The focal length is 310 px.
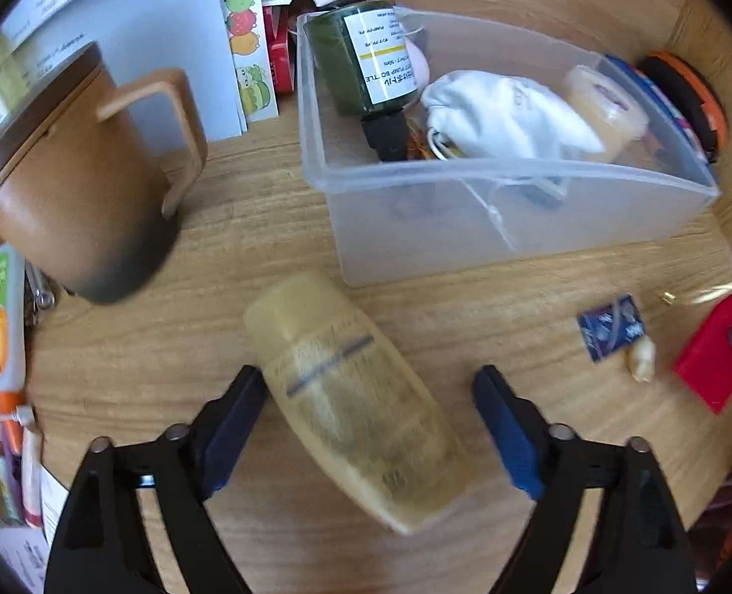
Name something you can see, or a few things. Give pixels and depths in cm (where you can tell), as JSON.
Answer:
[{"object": "yellowish bottle", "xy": [355, 400], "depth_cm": 9.4}, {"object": "clear plastic bin", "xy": [495, 226]}, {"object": "brown mug", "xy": [77, 181]}, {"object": "green bottle", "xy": [360, 52], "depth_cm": 9.4}, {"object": "small blue packet", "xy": [611, 328], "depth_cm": 12.4}, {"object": "white pouch", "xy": [500, 111], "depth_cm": 12.1}]

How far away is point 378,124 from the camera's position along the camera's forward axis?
129 millimetres

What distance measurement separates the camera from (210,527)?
0.138ft

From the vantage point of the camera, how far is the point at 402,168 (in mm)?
69

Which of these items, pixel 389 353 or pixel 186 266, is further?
pixel 186 266

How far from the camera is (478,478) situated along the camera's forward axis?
106 millimetres

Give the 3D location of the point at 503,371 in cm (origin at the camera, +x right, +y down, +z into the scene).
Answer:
(6.1, 3.3, 12.4)

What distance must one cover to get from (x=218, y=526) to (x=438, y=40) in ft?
1.001

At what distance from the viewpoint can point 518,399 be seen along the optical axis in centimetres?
8.8

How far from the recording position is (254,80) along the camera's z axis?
0.152m

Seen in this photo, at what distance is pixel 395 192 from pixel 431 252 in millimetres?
47

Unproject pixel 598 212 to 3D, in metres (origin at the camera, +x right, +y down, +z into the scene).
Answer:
(0.105, -0.038, 0.105)

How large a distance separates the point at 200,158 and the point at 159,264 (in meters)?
0.065

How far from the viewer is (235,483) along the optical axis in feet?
0.334

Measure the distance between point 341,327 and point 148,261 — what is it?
0.352 feet

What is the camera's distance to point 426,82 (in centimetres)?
14.9

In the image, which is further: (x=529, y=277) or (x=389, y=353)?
(x=529, y=277)

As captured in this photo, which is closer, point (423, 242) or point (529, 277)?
point (423, 242)
